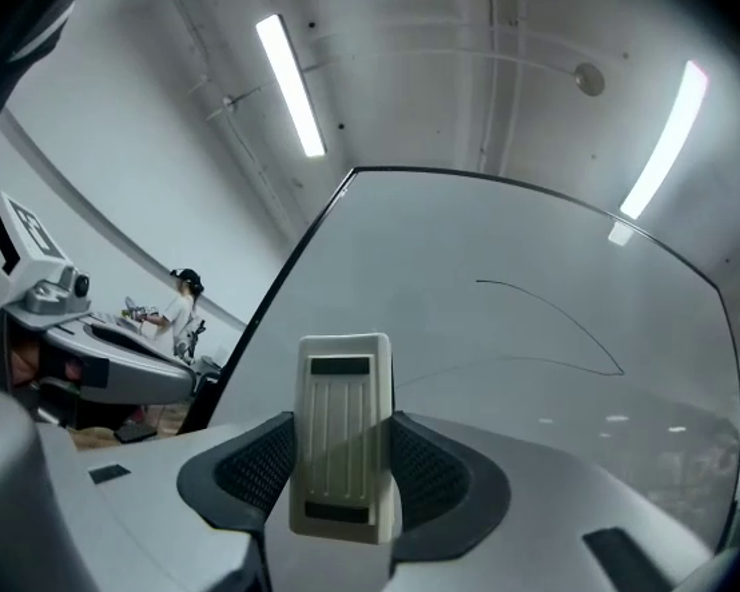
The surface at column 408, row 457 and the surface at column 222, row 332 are 328.1 centimetres apart.
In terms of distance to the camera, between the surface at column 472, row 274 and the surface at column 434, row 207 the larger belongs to the surface at column 434, row 207.
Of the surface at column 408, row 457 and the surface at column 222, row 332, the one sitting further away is the surface at column 222, row 332.
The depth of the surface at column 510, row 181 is 39.2 centimetres.
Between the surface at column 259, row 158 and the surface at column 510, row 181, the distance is 274.6 centimetres.
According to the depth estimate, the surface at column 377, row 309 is 27.2 centimetres from the camera.
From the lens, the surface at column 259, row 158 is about 202.9 centimetres away.
